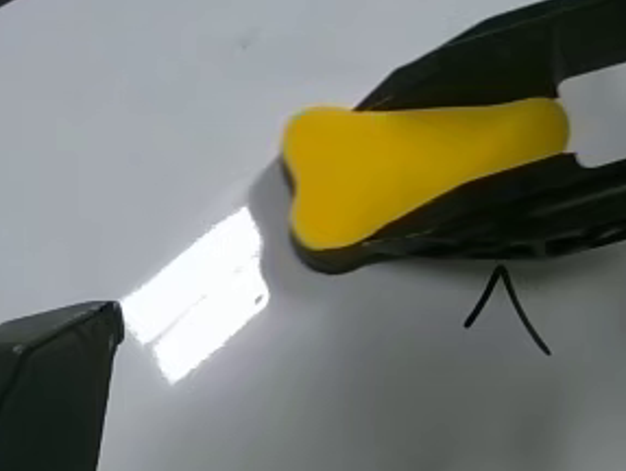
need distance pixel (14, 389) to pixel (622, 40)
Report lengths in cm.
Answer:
15.7 cm
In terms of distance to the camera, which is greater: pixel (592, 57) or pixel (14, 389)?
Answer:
pixel (592, 57)
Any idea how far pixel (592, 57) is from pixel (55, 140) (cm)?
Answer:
12.5 cm
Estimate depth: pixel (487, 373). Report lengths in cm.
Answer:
20.8 cm
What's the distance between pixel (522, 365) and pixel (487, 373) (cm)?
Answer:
1.0 cm
